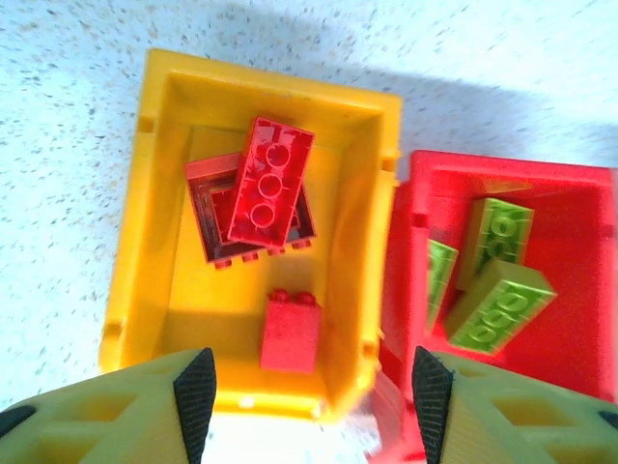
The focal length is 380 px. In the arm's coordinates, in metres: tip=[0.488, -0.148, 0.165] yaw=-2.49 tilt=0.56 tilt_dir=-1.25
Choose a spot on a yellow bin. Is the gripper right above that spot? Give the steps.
Yellow bin: pixel (159, 243)
Going straight down, the gripper lands at: (272, 304)
Gap right in the picture ≈ -0.059 m
Gap up in the picture ≈ 0.033 m
Picture right, in the arm's axes = (cos(yaw), sin(yaw)) = (cos(-2.49), sin(-2.49)) = (-0.795, -0.606)
Picture up, in the arm's axes = (-sin(yaw), cos(yaw)) = (0.606, -0.795)
Move = gap right · picture right + gap up · picture up = -0.059 · (-0.795, -0.606) + 0.033 · (0.606, -0.795) = (0.067, 0.010) m
New position = tip + move = (0.488, -0.148) + (0.067, 0.010) = (0.555, -0.138) m
Length of the move = √(0.067² + 0.010²) = 0.068 m
Lined up (within 0.02 m)? 0.068 ≥ 0.02, so no
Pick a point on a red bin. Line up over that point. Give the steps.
Red bin: pixel (579, 185)
Going straight down, the gripper lands at: (272, 304)
Gap right in the picture ≈ 0.160 m
Gap up in the picture ≈ 0.065 m
Picture right, in the arm's axes = (cos(yaw), sin(yaw)) = (cos(-2.49), sin(-2.49)) = (-0.795, -0.606)
Picture up, in the arm's axes = (-sin(yaw), cos(yaw)) = (0.606, -0.795)
Move = gap right · picture right + gap up · picture up = 0.160 · (-0.795, -0.606) + 0.065 · (0.606, -0.795) = (-0.088, -0.149) m
New position = tip + move = (0.488, -0.148) + (-0.088, -0.149) = (0.400, -0.297) m
Length of the move = √((-0.088)² + (-0.149)²) = 0.173 m
Lined up to begin with (within 0.02 m)? 0.173 ≥ 0.02, so no
